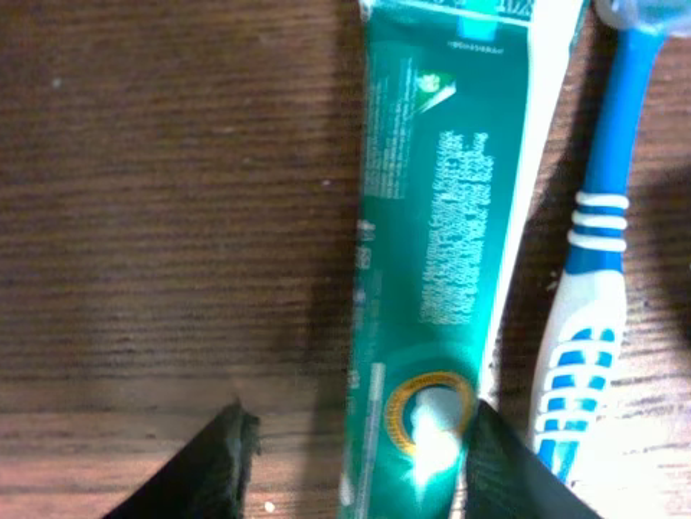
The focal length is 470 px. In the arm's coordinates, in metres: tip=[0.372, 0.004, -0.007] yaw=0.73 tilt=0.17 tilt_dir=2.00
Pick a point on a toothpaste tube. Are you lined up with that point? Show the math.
Toothpaste tube: pixel (467, 56)
Spot straight below the gripper: (335, 420)
Offset right in the image: about 0.019 m
Offset up in the image: about 0.069 m
Image right, in the arm's axes = (cos(yaw), sin(yaw)) = (cos(0.73), sin(0.73)) = (0.745, 0.667)
Image up, in the arm's axes = (-sin(yaw), cos(yaw)) = (-0.667, 0.745)
Move = offset right * image right + offset up * image up = 0.019 * (0.745, 0.667) + 0.069 * (-0.667, 0.745) = (-0.032, 0.064) m
New position = tip + move = (0.372, 0.004) + (-0.032, 0.064) = (0.340, 0.068) m
Distance to move = sqrt((-0.032)^2 + 0.064^2) = 0.072 m
Lined up (within 0.02 m)? 0.072 >= 0.02, so no
